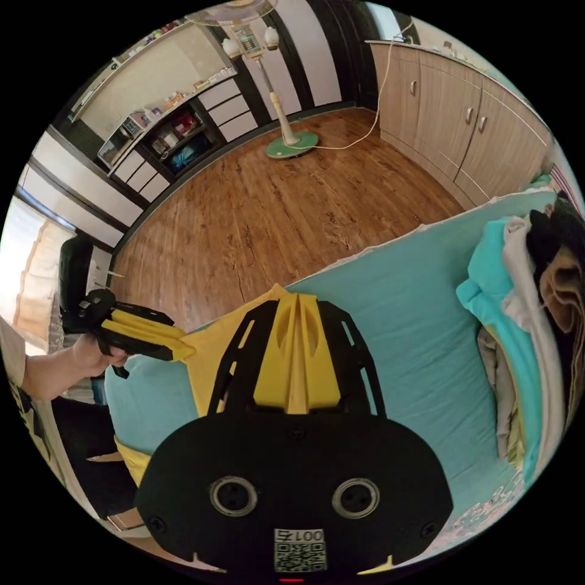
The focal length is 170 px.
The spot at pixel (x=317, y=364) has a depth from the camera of 73 mm.
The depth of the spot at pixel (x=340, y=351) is 77 mm.
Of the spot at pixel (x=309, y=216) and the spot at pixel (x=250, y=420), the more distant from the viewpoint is the spot at pixel (x=309, y=216).
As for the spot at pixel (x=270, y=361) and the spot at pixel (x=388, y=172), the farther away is the spot at pixel (x=388, y=172).
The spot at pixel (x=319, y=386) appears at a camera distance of 64 mm.
